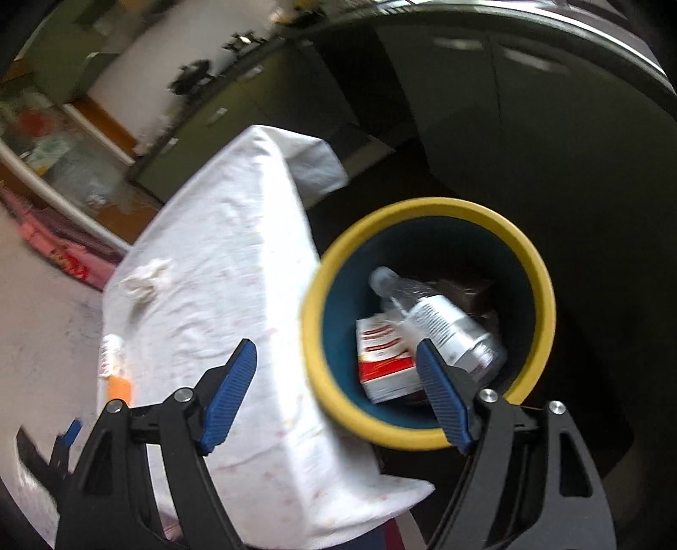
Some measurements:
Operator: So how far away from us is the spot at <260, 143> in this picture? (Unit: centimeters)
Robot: About 38.0 cm
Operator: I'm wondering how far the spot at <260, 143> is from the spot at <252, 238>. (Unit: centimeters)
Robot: About 21.1 cm
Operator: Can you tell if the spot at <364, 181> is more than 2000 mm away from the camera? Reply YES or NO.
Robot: NO
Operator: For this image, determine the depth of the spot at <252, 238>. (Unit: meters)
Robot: About 0.275 m
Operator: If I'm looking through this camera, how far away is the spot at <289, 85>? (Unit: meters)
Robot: About 1.192 m
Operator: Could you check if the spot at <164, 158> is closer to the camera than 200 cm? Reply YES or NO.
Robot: YES
